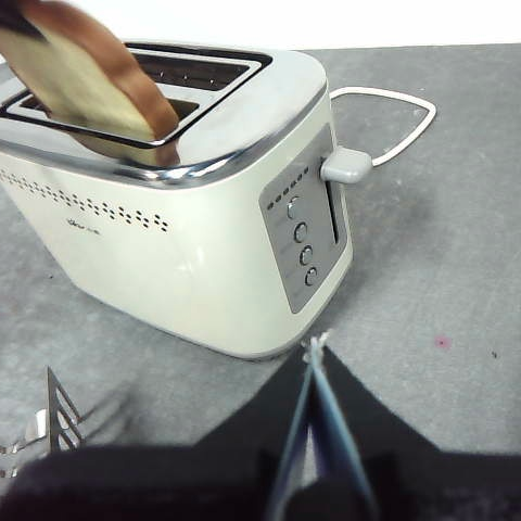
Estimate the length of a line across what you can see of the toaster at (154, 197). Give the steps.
True span ≈ 24.2 cm
Endpoints: (3, 188), (346, 209)
Apparent span = √((346 − 3)² + (209 − 188)²) = 344 px
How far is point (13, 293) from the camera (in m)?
0.463
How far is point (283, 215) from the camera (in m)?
0.292
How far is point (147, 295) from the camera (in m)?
0.347
